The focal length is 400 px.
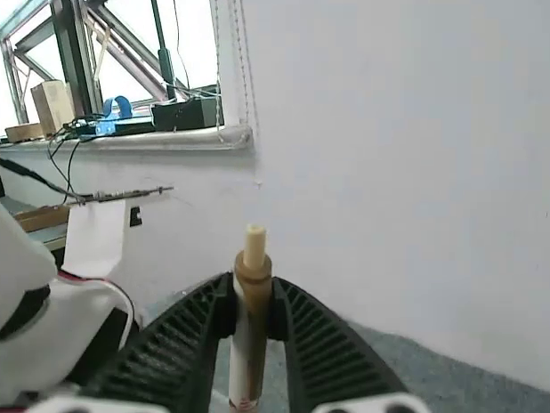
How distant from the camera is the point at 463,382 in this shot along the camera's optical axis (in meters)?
0.412

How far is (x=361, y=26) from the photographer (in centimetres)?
43.6

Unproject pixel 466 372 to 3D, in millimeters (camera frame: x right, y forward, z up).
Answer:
(203, 424, -175)

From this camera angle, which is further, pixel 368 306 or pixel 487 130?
pixel 368 306

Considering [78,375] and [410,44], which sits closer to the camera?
[78,375]

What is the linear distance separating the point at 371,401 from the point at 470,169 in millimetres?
362

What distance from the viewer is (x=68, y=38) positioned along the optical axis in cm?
130.9

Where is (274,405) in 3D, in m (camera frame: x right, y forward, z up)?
(0.000, 0.419, -0.206)

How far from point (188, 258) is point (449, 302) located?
531 millimetres

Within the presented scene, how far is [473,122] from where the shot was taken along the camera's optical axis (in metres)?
0.376

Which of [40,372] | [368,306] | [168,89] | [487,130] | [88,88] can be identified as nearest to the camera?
[40,372]

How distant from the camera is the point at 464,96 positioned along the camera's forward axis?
1.238 feet

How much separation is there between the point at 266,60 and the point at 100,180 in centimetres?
68.9

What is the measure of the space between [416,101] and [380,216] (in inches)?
5.34

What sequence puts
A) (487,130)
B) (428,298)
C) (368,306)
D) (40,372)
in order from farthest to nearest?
(368,306) > (428,298) > (487,130) > (40,372)

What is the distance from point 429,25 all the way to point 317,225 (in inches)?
10.71

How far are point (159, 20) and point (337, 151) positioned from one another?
61.7cm

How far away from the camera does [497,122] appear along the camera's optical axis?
36.1cm

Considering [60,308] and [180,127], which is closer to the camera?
[60,308]

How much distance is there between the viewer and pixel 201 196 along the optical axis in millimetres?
732

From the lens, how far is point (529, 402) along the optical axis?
0.375 m

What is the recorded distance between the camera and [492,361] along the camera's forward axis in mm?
417

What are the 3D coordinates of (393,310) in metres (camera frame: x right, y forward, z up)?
(0.145, 0.488, -0.126)
